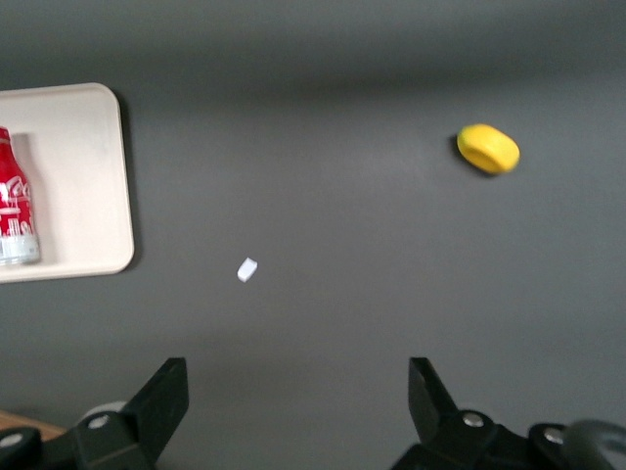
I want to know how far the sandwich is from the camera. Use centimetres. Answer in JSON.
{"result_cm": null}
Give the pixel coordinates of the tray. Answer in JSON.
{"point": [83, 187]}
